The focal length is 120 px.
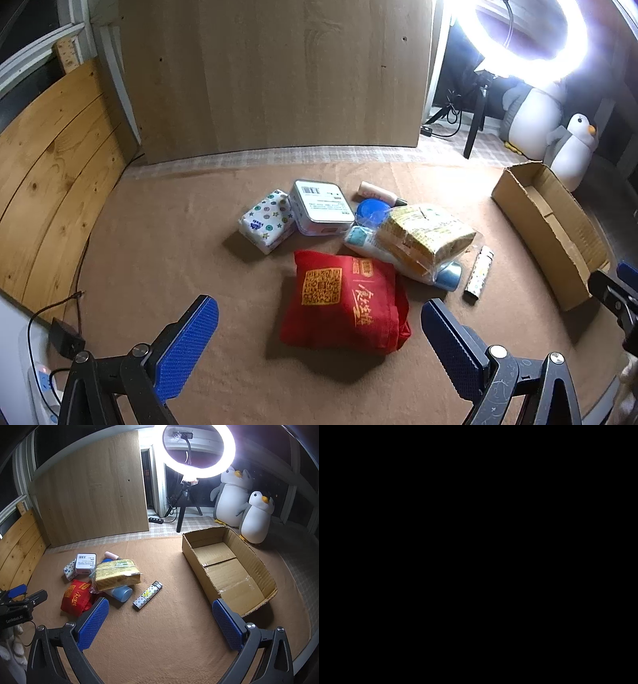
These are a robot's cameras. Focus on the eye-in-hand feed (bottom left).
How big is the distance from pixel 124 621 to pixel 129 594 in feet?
0.22

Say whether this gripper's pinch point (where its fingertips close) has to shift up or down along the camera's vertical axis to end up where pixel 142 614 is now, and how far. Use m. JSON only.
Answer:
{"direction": "down", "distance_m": 0.079}

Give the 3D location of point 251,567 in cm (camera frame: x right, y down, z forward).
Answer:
(26.1, 1.1, 27.9)

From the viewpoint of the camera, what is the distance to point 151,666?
17.9 centimetres

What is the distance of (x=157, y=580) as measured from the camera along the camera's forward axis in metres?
0.32

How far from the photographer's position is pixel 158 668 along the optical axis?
17.5cm

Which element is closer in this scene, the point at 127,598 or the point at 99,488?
the point at 127,598

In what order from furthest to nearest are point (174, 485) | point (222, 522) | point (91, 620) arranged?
point (222, 522) → point (174, 485) → point (91, 620)

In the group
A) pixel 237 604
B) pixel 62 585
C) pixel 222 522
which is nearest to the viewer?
pixel 237 604

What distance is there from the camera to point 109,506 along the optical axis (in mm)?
402

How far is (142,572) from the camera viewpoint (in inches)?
13.21

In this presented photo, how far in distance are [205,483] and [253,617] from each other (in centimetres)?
56.0

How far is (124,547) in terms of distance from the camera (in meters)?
0.42

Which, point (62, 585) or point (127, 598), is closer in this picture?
point (127, 598)

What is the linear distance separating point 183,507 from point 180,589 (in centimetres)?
29.9

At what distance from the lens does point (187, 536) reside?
34.2 centimetres

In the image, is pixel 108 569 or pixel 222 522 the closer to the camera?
pixel 108 569

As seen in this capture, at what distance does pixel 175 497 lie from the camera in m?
0.45

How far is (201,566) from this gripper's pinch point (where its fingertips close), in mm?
159

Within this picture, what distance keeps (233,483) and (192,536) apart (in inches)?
11.94

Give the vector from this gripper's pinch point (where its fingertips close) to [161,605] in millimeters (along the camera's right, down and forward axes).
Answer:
(2, 60, 141)

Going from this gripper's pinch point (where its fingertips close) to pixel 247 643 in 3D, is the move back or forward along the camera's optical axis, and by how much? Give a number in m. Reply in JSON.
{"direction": "back", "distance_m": 0.083}

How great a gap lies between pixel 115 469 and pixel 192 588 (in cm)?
45.4

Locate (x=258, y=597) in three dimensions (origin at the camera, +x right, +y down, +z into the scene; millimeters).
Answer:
(261, 90, 238)

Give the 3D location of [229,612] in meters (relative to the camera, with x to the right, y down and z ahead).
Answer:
(0.053, 0.038, 0.079)

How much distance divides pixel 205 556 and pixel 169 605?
181 mm

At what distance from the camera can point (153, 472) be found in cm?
38.9
